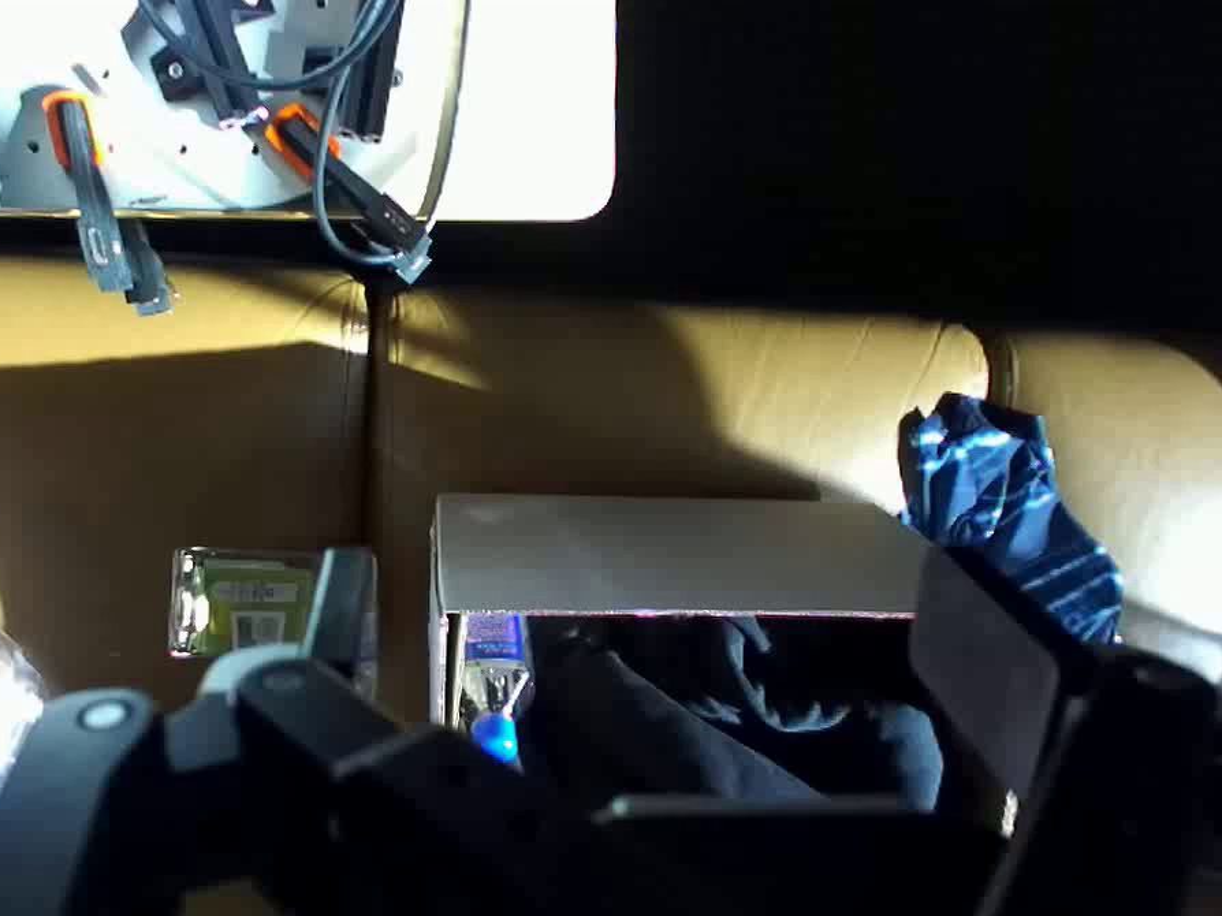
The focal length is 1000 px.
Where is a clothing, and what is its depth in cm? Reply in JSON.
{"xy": [972, 449], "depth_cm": 91.5}
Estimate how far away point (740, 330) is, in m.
0.905
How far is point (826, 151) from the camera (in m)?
1.192
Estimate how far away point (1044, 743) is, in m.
0.126
